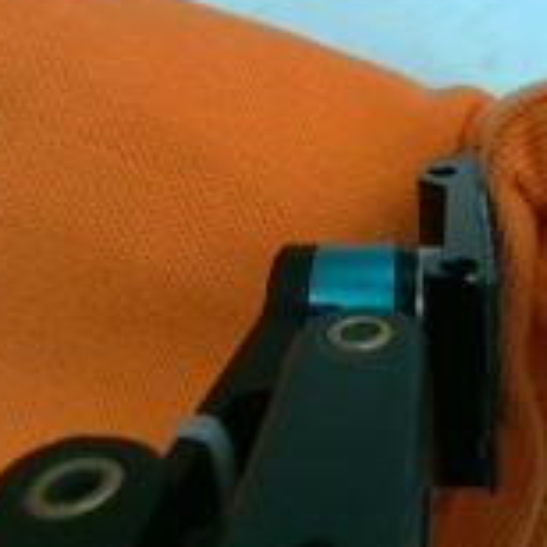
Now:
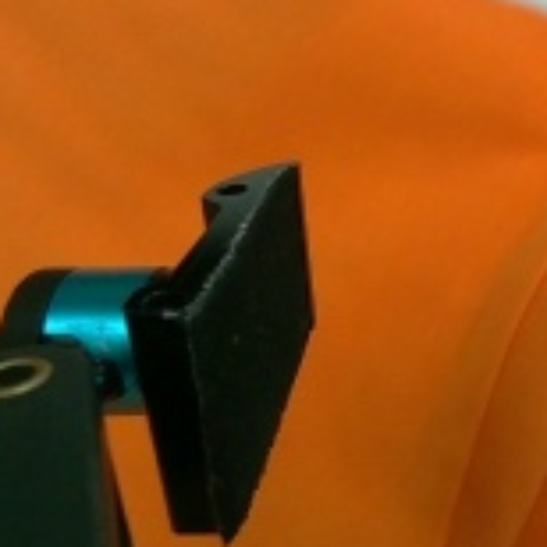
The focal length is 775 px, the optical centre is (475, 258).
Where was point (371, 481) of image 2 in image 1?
hidden
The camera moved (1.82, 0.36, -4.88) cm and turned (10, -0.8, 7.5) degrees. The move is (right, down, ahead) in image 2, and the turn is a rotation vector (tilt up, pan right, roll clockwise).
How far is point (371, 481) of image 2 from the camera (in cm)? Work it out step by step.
Same point in image 1: hidden, so can't triangulate
Depth by eye: about 15.0 cm
